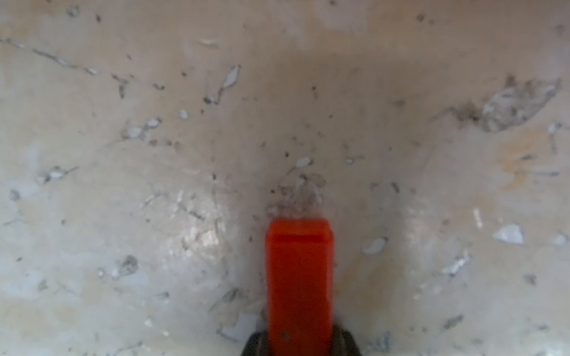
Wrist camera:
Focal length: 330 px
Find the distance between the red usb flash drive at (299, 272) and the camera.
0.080 meters
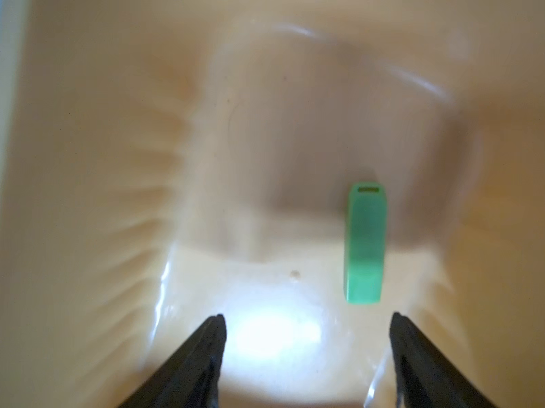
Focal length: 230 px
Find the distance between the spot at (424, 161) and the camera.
0.113 meters
